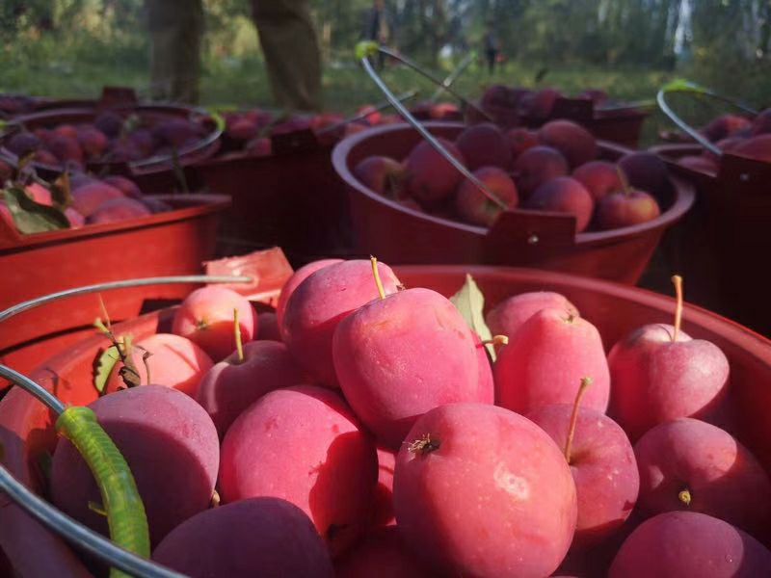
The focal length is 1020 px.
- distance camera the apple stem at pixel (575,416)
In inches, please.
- About 12.5 inches from the camera.
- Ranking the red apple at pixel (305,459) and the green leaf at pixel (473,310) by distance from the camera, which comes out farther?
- That's the green leaf.
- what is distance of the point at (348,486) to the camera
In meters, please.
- 0.317 meters.
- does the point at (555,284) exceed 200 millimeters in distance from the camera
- yes
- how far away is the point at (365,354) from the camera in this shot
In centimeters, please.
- 31.9 centimeters.
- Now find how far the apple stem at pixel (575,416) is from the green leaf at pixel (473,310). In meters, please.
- Roughly 0.087 meters.
